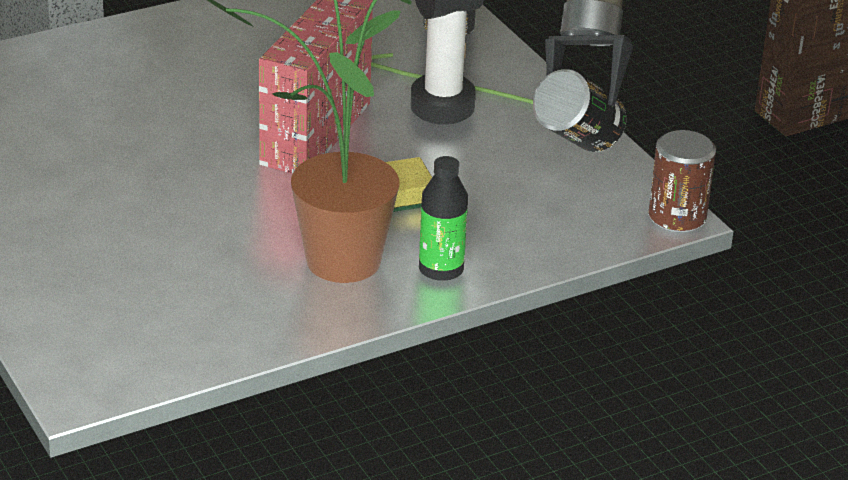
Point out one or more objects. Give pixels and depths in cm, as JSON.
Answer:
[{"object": "can", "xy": [578, 111], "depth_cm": 256.7}]

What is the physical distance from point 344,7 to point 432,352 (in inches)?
51.17

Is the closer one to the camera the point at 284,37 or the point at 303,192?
the point at 303,192

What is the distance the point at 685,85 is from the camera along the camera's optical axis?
16.033 ft

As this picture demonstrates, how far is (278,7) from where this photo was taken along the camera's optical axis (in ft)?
10.527

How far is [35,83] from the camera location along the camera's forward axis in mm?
3014

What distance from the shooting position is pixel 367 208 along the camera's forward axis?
2596 millimetres

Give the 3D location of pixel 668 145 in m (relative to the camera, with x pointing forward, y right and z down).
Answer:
(2.744, 0.303, -0.117)

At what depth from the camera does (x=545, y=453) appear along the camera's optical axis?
152.08 inches

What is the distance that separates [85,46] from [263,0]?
0.281 m

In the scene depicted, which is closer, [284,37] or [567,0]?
[567,0]

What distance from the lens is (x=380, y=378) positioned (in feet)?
13.170

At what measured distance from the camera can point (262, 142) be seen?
285.0 centimetres

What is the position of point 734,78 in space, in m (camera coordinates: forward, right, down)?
(4.919, 0.690, -0.359)

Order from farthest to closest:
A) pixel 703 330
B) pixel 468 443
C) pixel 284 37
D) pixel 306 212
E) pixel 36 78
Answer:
pixel 703 330 > pixel 468 443 > pixel 36 78 > pixel 284 37 > pixel 306 212

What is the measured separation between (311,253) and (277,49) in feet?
0.972

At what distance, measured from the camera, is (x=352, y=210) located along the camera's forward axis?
259.2cm

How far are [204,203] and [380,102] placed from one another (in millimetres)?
335
